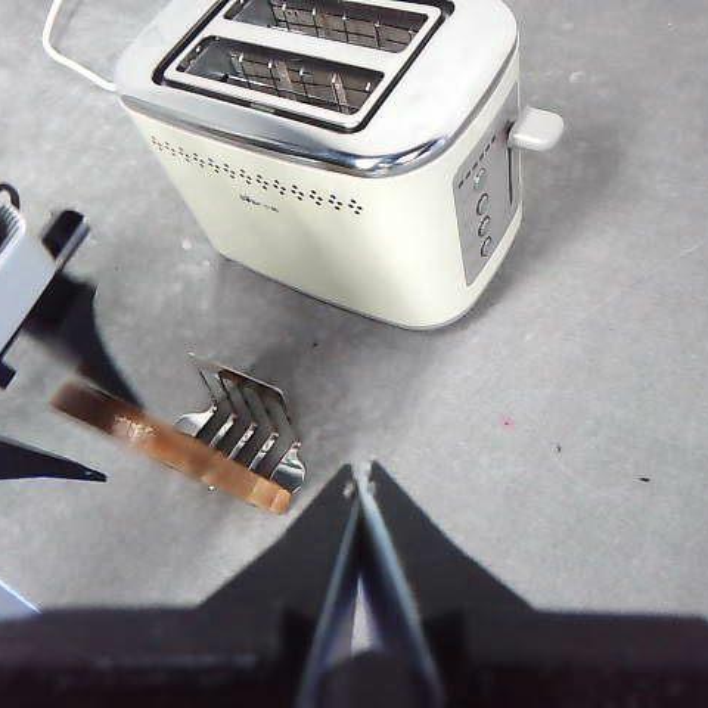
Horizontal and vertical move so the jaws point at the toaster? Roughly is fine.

12 millimetres left and 49 millimetres up.

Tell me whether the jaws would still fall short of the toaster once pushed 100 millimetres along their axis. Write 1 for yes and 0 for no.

1

